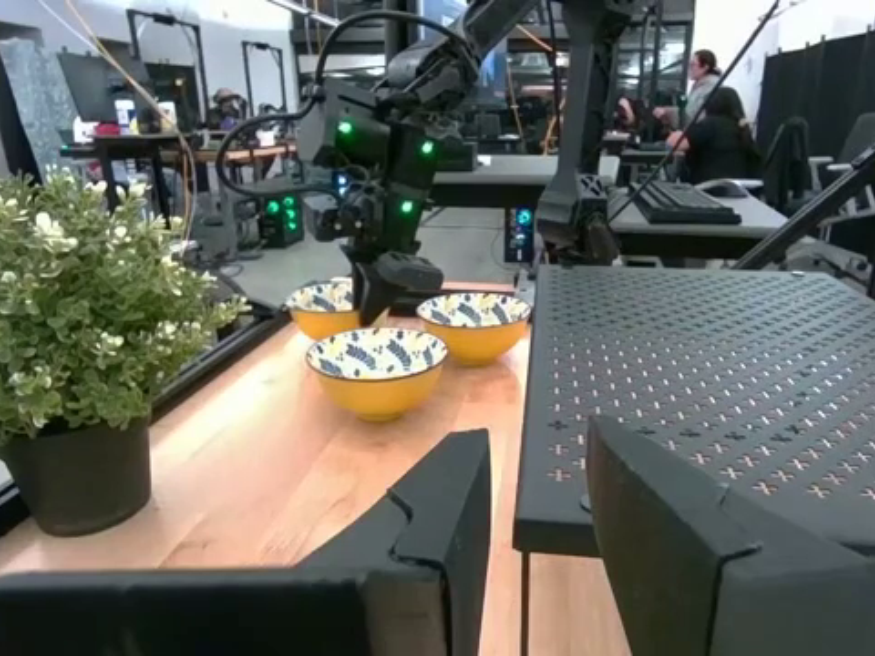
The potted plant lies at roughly 11 inches from the camera.
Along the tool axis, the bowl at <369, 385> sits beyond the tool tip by 13 inches.
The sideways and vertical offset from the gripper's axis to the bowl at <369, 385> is 4 inches left and 6 inches down.
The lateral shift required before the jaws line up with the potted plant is 9 inches left.
